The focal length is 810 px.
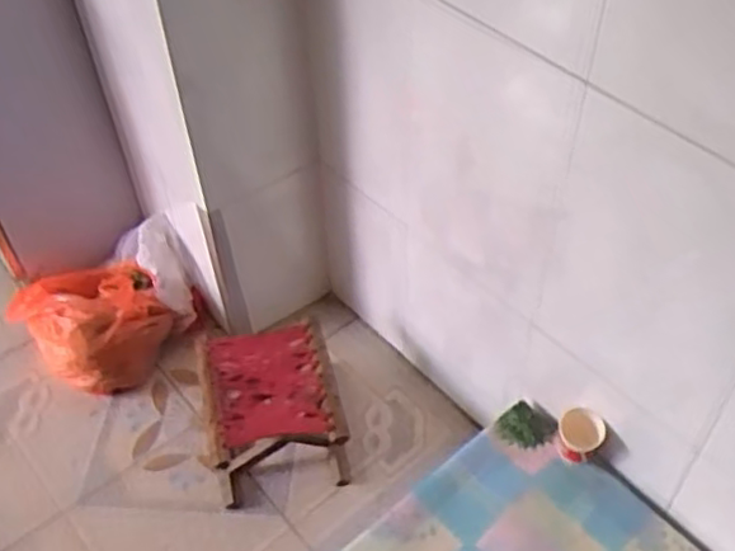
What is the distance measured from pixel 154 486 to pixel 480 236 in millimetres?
729

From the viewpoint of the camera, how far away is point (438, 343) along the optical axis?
4.980 feet

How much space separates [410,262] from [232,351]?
0.358 m

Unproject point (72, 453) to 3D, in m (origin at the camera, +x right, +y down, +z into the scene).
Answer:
(-0.553, 0.336, 1.565)

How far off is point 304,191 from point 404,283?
0.827 ft

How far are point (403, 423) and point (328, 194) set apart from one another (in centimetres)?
45.4

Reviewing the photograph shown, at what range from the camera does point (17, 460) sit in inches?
62.10

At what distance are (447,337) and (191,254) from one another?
0.532 metres

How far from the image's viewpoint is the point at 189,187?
1.516 metres

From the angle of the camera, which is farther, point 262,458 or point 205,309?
point 205,309

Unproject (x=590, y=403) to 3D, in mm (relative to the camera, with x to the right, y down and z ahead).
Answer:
(347, 198, 1247)

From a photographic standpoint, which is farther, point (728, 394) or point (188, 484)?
point (188, 484)

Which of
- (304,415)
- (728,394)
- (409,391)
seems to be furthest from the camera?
(409,391)

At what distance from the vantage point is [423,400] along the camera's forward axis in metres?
1.566

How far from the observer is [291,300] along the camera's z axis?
172.5cm

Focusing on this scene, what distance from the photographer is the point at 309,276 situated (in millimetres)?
1662

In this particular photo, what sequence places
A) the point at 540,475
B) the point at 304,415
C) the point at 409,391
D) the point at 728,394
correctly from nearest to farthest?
the point at 728,394 → the point at 540,475 → the point at 304,415 → the point at 409,391

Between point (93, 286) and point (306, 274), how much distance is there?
1.365 ft

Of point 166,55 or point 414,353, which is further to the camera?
point 414,353

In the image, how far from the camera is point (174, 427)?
155.2 cm

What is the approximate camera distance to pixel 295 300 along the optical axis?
1722 millimetres

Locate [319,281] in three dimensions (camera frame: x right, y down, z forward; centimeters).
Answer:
(-9.8, 1.2, 166.4)

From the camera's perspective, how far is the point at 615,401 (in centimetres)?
122.8
